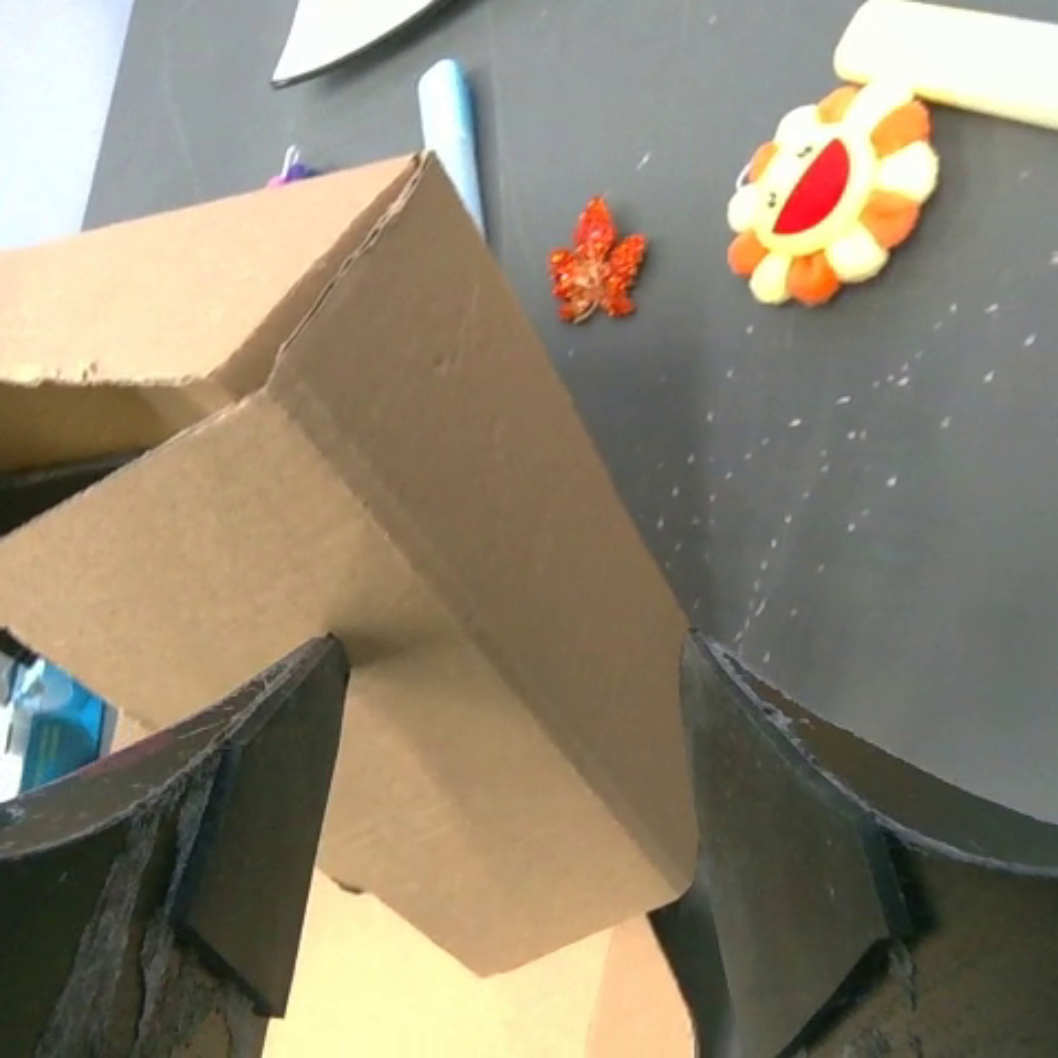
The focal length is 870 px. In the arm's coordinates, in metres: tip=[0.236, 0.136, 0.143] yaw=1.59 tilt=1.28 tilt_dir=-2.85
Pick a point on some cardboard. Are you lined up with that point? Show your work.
Cardboard: at (373, 472)
Going straight down, the gripper lands at: (826, 713)
Offset right in the image ≈ 0.000 m
Offset up in the image ≈ 0.023 m
Image right, in the arm's axes = (cos(yaw), sin(yaw)) = (cos(1.59), sin(1.59)) = (-0.019, 1.000)
Image up, in the arm's axes = (-sin(yaw), cos(yaw)) = (-1.000, -0.019)
Move = offset right × image right + offset up × image up = 0.000 × (-0.019, 1.000) + 0.023 × (-1.000, -0.019) = (-0.023, 0.000) m
Target = tip + move = (0.236, 0.136) + (-0.023, 0.000) = (0.213, 0.136) m
Length of the move = √((-0.023)² + 0.000²) = 0.023 m
Lined up (within 0.02 m)? 0.023 ≥ 0.02, so no
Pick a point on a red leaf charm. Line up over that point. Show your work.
Red leaf charm: at (594, 274)
Going straight down, the gripper lands at: (826, 713)
Offset right in the image ≈ -0.068 m
Offset up in the image ≈ 0.165 m
Image right, in the arm's axes = (cos(yaw), sin(yaw)) = (cos(1.59), sin(1.59)) = (-0.019, 1.000)
Image up, in the arm's axes = (-sin(yaw), cos(yaw)) = (-1.000, -0.019)
Move = offset right × image right + offset up × image up = -0.068 × (-0.019, 1.000) + 0.165 × (-1.000, -0.019) = (-0.164, -0.071) m
Target = tip + move = (0.236, 0.136) + (-0.164, -0.071) = (0.072, 0.065) m
Length of the move = √((-0.164)² + (-0.071)²) = 0.179 m
Already lined up (within 0.02 m)? 0.179 ≥ 0.02, so no
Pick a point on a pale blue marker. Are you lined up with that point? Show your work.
Pale blue marker: at (441, 89)
Going straight down, the gripper lands at: (826, 713)
Offset right in the image ≈ -0.139 m
Offset up in the image ≈ 0.287 m
Image right, in the arm's axes = (cos(yaw), sin(yaw)) = (cos(1.59), sin(1.59)) = (-0.019, 1.000)
Image up, in the arm's axes = (-sin(yaw), cos(yaw)) = (-1.000, -0.019)
Move = offset right × image right + offset up × image up = -0.139 × (-0.019, 1.000) + 0.287 × (-1.000, -0.019) = (-0.284, -0.144) m
Target = tip + move = (0.236, 0.136) + (-0.284, -0.144) = (-0.048, -0.008) m
Length of the move = √((-0.284)² + (-0.144)²) = 0.318 m
Lined up (within 0.02 m)? 0.318 ≥ 0.02, so no
